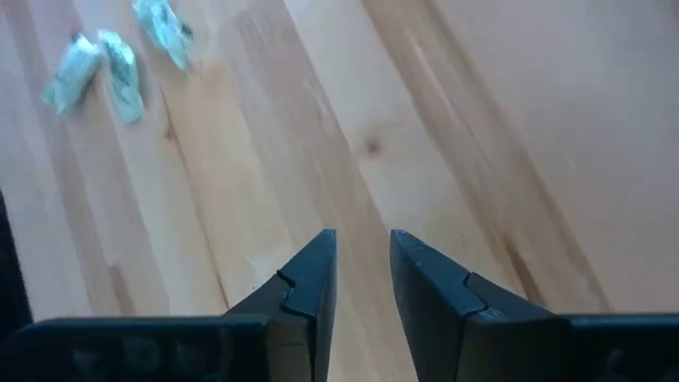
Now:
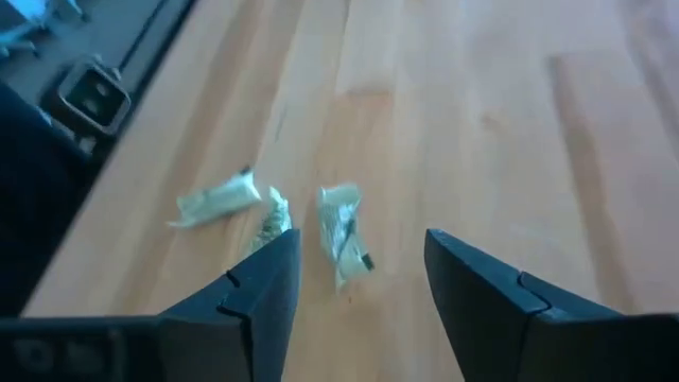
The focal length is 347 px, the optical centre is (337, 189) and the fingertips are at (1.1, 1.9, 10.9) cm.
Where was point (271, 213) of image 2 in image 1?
[110, 54]
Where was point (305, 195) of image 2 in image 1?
[132, 29]
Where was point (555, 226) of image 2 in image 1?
out of view
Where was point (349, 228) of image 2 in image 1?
[165, 17]
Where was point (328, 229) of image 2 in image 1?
[152, 31]
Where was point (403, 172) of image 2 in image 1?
out of view
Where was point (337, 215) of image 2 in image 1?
[152, 14]
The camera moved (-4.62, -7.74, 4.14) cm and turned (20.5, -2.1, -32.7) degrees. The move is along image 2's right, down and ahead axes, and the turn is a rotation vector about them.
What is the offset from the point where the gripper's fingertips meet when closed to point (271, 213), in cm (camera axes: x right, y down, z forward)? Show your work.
Match in image 1: (110, 54)
Lens distortion: small
Corrected for the turn = (110, 54) rotated by (-20.5, 2.1, 32.7) degrees = (214, 97)
Shift in y = 97 - 213 = -116 px
Pixels from centre = 97 - 189 = -92 px
Depth = (focal length * move down - pixels from centre * move ahead) / shift = (347 * (-7.74) - (-92) * 4.14) / (-116) = (-2685.78 - (-380.88)) / (-116) = -2304.9 / (-116) = 19.9 cm
Right of the camera = (x - centre x) * depth / focal length = (271 - 337) * 19.9 / 347 = -3.8 cm
Down from the camera = (y - centre y) * depth / focal length = (213 - 189) * 19.9 / 347 = 1.4 cm
From the fingertips = (right, down, depth) - fingertips = (-3.8, 1.4, 19.9) - (1.1, 1.9, 10.9) = (-4.9, -0.5, 9.0) cm
Would closing now pinch that exact spot? no
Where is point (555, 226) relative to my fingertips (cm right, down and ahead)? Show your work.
Match in image 1: out of view, so can't triangulate
Depth by eye ~ 15.2 cm
Right of the camera ~ 9.7 cm
Down from the camera ~ 1.7 cm
From the fingertips = (right, down, depth) - fingertips = (9.7, 1.7, 15.2) - (1.1, 1.9, 10.9) = (8.6, -0.2, 4.3) cm
Would closing now pinch that exact spot? no
